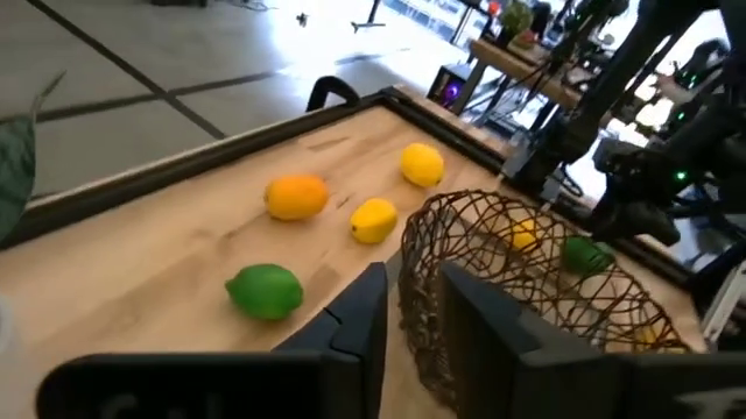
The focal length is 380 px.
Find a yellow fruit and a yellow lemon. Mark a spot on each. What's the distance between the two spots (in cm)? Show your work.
Yellow fruit: pixel (374, 215), depth ≈ 47.9 cm
Yellow lemon: pixel (423, 167), depth ≈ 61.4 cm
Offset in the image plane ≈ 11.1 cm
Depth offset = 61.4 − 47.9 = 13.5 cm
Straight-line distance = √(offset in the image plane² + depth offset²) = √(11.1² + 13.5²) = 17.5 cm
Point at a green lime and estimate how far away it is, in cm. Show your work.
Pixel: (265, 289)
Edges: (246, 267), (286, 316)
Size in pixels = √((286 − 246)² + (316 − 267)²) = 63 px
Real size ≈ 5.8 cm
Depth = focal length × real size / size in pixels = 380 × 5.8 / 63 = 35.0 cm
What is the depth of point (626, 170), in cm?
47.0
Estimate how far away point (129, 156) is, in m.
1.656
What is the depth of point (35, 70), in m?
1.847
